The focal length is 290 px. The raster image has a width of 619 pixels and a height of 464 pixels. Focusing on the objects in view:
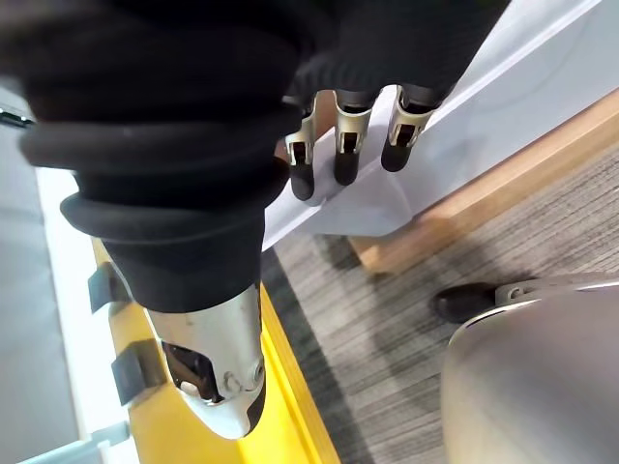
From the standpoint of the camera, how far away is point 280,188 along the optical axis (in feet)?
0.219

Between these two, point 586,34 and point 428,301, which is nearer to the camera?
point 586,34

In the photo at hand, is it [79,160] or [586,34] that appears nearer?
[79,160]

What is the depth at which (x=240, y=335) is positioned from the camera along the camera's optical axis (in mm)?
75

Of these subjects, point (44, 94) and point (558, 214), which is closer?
point (44, 94)

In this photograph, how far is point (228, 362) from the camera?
75 mm

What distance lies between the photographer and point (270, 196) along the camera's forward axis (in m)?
0.064

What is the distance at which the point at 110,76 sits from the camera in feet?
0.130

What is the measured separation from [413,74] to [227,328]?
0.077 metres

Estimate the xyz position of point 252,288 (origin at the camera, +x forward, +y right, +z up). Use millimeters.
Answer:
(74, -13, -12)

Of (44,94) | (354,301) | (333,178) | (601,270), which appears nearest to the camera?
(44,94)

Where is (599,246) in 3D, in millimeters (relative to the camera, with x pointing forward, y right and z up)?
(465, 482, -10)

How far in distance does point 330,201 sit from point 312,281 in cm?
53.0

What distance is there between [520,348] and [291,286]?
0.622m

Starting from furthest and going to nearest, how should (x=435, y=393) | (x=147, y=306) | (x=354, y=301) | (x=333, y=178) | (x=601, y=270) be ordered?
(x=354, y=301) > (x=435, y=393) > (x=601, y=270) > (x=333, y=178) > (x=147, y=306)

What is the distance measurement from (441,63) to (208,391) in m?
0.100

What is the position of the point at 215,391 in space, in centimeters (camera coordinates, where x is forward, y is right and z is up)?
(7.6, -2.3, -3.9)

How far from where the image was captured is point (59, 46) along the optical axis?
1.43 inches

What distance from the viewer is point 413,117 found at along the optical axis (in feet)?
0.381

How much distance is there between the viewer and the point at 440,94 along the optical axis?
9.1 centimetres

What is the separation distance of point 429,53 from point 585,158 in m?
0.583

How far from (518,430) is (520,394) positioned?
0.73 inches

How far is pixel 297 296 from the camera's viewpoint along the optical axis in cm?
73.6
